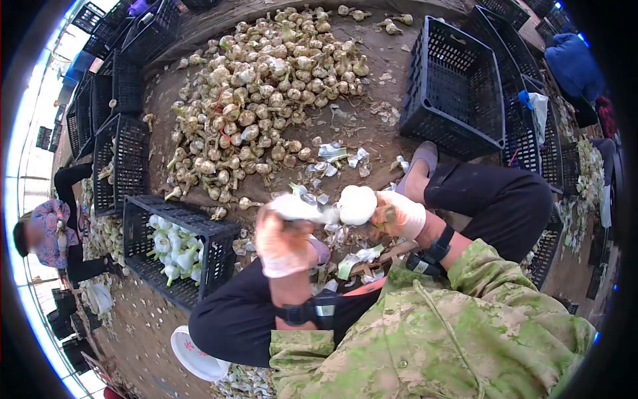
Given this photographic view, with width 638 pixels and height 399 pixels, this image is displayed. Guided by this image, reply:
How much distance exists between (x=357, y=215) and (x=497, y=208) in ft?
0.957

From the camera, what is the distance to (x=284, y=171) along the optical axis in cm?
68.0

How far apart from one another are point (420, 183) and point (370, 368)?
0.476 m

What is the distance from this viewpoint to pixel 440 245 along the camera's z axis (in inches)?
11.56

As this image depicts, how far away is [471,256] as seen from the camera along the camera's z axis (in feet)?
0.845

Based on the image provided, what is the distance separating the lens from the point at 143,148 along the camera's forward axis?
2.345 ft

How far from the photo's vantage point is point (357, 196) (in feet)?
0.993

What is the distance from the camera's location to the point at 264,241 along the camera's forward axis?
28.4cm

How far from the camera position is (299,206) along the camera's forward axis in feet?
0.938

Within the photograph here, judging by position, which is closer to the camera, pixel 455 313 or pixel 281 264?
pixel 455 313

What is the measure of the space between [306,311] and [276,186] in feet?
1.539

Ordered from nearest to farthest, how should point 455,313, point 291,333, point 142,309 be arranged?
1. point 455,313
2. point 291,333
3. point 142,309

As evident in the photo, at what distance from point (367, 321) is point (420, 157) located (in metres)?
0.514

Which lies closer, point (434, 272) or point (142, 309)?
point (434, 272)

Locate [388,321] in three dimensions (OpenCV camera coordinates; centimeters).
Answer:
(9.6, 16.1, 22.4)

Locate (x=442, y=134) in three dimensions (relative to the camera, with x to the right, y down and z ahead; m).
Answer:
(0.388, -0.203, 0.516)

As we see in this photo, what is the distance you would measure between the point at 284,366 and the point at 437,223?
359mm

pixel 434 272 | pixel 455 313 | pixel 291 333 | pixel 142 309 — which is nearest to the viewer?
pixel 455 313

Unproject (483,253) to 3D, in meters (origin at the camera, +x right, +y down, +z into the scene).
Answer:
(0.276, 0.087, 0.245)

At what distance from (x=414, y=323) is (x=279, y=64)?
0.715 meters

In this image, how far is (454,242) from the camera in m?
0.287

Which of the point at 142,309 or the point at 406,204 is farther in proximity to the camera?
the point at 142,309

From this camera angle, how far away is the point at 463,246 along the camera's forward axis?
27.9cm
